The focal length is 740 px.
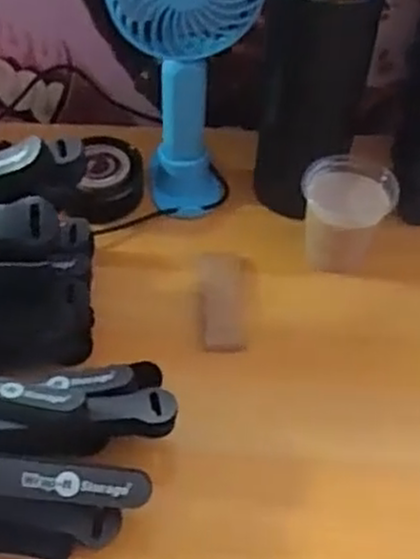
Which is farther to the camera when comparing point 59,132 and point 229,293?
point 59,132

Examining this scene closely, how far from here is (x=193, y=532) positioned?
421mm

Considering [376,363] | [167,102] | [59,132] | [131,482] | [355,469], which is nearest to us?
[131,482]

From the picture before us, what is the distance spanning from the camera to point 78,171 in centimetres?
46.8

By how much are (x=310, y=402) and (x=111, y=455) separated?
5.34 inches

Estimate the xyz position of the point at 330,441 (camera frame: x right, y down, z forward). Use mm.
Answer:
(76, 102, 466)

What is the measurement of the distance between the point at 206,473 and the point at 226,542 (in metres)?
0.044

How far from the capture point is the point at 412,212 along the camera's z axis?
1.935ft

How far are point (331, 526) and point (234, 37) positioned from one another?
33.9cm

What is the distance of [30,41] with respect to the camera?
656 mm

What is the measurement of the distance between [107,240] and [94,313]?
9.4 cm

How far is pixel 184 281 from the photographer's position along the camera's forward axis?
0.536m

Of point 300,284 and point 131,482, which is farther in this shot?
point 300,284

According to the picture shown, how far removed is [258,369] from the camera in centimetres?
49.9

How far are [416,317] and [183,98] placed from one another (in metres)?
0.236

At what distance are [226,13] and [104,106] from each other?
0.638 ft

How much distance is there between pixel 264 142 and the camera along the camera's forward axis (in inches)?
23.12

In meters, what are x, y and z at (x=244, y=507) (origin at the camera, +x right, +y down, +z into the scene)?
(0.020, 0.134, 0.433)

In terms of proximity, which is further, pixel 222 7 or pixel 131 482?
pixel 222 7

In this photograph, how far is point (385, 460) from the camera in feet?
1.497

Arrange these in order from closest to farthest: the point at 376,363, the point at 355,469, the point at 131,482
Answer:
the point at 131,482 < the point at 355,469 < the point at 376,363

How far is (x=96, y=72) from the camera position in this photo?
0.670 meters

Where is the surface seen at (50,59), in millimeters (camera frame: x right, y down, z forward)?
(-143, -197, 667)
